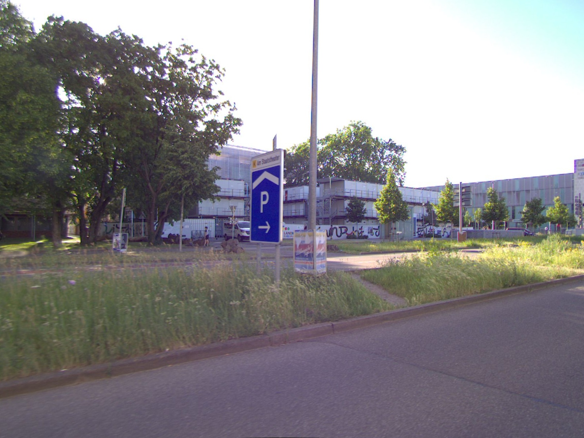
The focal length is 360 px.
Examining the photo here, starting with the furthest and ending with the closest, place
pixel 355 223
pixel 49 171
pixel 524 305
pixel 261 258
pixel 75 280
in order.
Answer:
pixel 355 223 → pixel 49 171 → pixel 261 258 → pixel 524 305 → pixel 75 280

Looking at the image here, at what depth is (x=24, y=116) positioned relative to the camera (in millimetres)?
19033

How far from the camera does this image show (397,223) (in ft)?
153

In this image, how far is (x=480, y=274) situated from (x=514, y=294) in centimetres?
73

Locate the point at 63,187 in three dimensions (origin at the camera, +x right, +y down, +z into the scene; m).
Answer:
(-14.45, -1.94, 22.46)

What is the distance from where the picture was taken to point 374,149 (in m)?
78.8

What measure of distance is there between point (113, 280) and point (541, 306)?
23.3ft

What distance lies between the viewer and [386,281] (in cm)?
815

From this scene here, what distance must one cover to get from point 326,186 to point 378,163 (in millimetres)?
17405

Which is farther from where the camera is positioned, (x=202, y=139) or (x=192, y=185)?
(x=202, y=139)

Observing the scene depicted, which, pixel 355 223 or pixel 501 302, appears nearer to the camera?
pixel 501 302

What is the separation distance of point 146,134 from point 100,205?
741 centimetres

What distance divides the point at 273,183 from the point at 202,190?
1588cm

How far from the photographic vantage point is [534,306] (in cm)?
639

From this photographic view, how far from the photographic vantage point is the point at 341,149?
78247 mm

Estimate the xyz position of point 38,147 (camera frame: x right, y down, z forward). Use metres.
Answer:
(-15.83, -4.28, 22.16)

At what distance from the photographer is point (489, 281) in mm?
7902

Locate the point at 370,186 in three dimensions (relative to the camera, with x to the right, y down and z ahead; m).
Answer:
(12.81, -5.08, 59.01)

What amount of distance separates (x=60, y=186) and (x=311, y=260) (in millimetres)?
21683

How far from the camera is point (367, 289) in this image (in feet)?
23.5

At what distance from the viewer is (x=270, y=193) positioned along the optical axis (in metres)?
5.93

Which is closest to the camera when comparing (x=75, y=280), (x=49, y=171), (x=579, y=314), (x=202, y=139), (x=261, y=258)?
(x=75, y=280)

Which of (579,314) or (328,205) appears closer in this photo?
(579,314)
